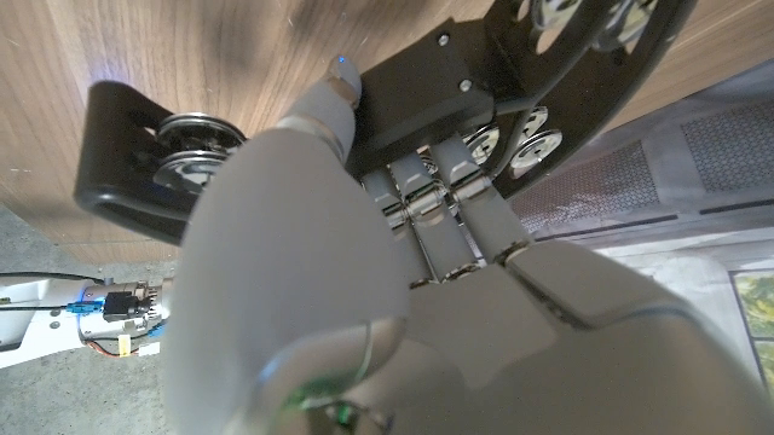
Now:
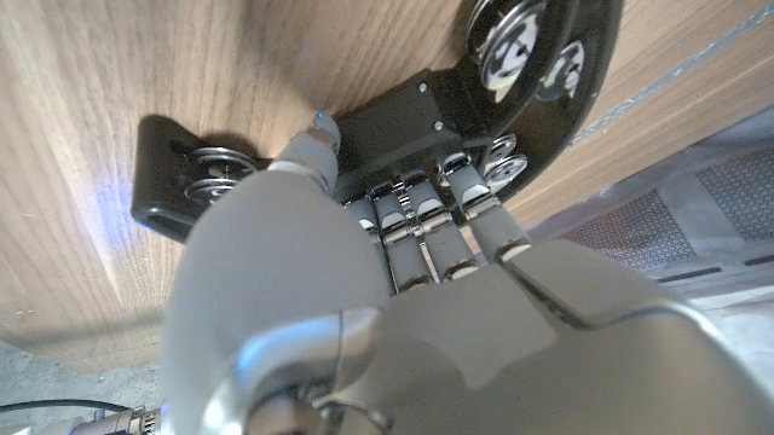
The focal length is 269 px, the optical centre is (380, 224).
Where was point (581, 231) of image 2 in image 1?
[563, 178]
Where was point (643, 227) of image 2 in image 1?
[620, 176]
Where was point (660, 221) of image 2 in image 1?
[636, 170]
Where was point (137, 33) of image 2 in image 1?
out of view
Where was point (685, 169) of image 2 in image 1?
[672, 121]
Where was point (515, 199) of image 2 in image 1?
hidden
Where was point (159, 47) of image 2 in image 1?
out of view
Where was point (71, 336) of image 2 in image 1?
[68, 212]
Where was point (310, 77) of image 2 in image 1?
out of view
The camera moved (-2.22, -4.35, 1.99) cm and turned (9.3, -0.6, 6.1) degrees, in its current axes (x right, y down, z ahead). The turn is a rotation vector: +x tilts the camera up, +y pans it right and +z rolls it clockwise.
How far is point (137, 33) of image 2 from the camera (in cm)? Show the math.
Match in image 1: out of view, so can't triangulate
Depth by eye ≈ 9.7 cm
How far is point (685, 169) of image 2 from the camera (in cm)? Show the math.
Match in image 1: (672, 121)
Lens distortion: small, but non-square pixels can throw off triangulation
Depth by eye ≈ 37.2 cm
